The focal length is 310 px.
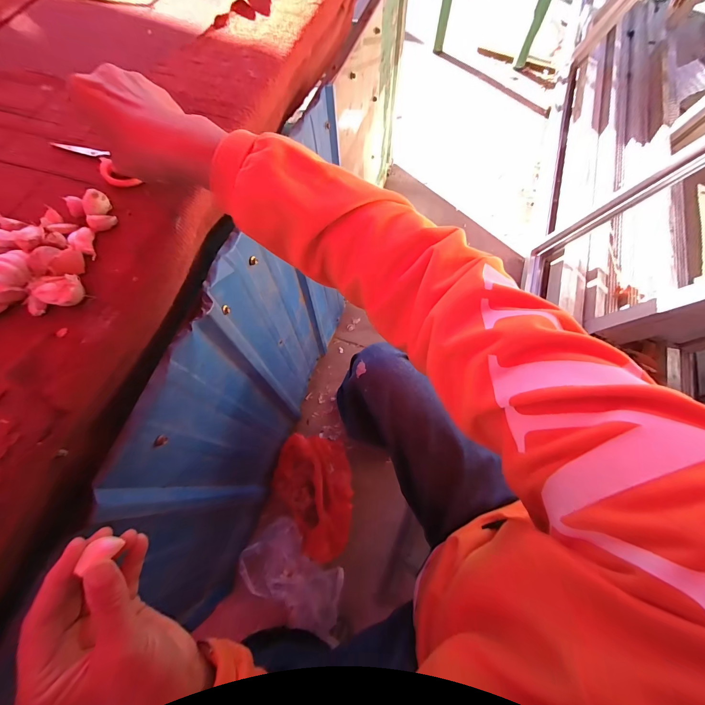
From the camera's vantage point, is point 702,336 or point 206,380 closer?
point 206,380

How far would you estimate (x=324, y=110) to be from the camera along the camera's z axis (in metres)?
0.536

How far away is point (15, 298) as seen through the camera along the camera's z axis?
0.271m

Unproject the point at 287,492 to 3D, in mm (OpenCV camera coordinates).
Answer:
(-176, 382, 852)

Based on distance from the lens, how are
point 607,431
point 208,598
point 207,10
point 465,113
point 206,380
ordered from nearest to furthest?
point 607,431 < point 206,380 < point 207,10 < point 208,598 < point 465,113

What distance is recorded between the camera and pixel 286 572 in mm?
774

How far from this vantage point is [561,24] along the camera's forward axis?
1731 mm

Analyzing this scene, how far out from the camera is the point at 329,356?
39.99 inches

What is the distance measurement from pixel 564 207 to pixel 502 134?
0.521 meters

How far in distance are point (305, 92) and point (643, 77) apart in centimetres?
194.1

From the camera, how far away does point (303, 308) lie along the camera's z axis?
0.728 metres

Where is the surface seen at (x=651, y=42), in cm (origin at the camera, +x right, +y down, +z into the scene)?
(151.3, -157.1, 158.5)

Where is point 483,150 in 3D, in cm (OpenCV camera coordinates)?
(60.3, -92.6, 143.9)

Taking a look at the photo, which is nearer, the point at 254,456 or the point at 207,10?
the point at 207,10

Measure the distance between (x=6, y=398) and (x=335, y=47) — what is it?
2.434 feet

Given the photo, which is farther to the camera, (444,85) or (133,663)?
(444,85)

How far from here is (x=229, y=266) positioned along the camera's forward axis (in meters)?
0.398

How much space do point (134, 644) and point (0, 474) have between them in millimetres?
155

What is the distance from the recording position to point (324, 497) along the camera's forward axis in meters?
0.791

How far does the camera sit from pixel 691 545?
113 mm

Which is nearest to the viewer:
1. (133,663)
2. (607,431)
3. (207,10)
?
(607,431)

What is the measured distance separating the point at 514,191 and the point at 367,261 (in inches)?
56.86

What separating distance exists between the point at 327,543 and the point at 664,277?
1328mm
